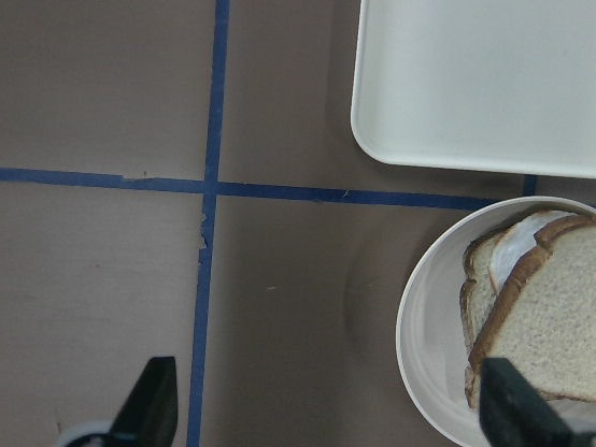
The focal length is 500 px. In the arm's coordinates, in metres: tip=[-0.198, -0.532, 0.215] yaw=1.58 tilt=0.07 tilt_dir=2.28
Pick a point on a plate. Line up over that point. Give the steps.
Plate: pixel (429, 330)
Spot straight below the gripper: (288, 248)
Gap right in the picture ~ 0.105 m
Gap up in the picture ~ -0.066 m
Picture right, in the arm's axes = (cos(yaw), sin(yaw)) = (cos(1.58), sin(1.58)) = (-0.009, 1.000)
Picture up, in the arm's axes = (-sin(yaw), cos(yaw)) = (-1.000, -0.009)
Move = gap right * picture right + gap up * picture up = 0.105 * (-0.009, 1.000) + (-0.066) * (-1.000, -0.009) = (0.065, 0.106) m
Goal = tip + move = (-0.198, -0.532) + (0.065, 0.106) = (-0.133, -0.426) m
Length of the move = sqrt(0.065**2 + 0.106**2) = 0.124 m
Lined up before moving (within 0.02 m)? 0.124 >= 0.02, so no
